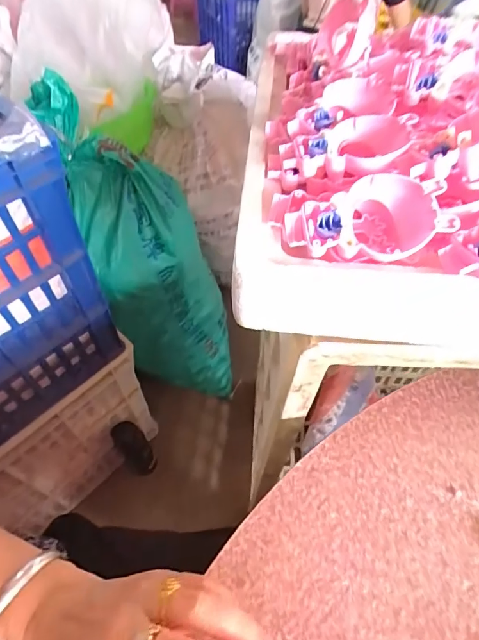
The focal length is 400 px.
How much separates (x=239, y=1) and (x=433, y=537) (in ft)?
7.712

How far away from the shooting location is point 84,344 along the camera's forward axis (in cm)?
67.9

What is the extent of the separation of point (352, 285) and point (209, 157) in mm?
774

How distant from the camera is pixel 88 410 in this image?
0.822 metres

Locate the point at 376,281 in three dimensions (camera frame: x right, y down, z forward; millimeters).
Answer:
(86, -24, 252)

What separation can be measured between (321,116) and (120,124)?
665 millimetres

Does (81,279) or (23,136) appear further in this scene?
(81,279)

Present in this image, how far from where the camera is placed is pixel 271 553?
286 mm

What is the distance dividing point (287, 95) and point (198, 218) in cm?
64.7

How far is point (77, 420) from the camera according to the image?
31.62 inches

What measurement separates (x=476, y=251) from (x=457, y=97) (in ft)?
0.599

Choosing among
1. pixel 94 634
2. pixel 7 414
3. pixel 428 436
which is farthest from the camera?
pixel 7 414

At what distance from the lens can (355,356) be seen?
0.925 feet

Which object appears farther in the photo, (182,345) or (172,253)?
(182,345)

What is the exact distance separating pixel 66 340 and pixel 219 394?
589 millimetres

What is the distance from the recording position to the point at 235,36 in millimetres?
2138

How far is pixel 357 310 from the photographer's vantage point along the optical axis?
0.873 feet

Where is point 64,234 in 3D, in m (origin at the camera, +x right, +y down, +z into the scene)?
(-0.228, -0.111, 0.521)

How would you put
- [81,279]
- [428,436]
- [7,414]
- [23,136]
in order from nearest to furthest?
[428,436]
[23,136]
[81,279]
[7,414]

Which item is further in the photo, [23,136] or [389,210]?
[23,136]

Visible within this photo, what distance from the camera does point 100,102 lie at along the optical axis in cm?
81.9

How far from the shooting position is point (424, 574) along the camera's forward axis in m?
0.282

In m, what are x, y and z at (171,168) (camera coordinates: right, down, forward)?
(-0.164, -0.367, 0.970)
